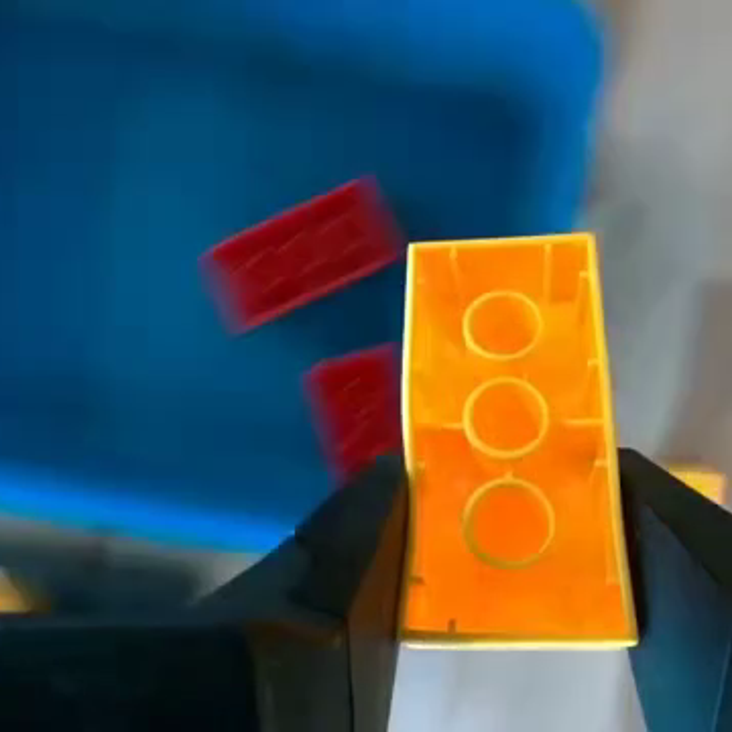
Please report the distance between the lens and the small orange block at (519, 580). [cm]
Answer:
9.1 centimetres
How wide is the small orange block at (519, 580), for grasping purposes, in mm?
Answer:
31 millimetres
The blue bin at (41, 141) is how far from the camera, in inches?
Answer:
10.2 inches
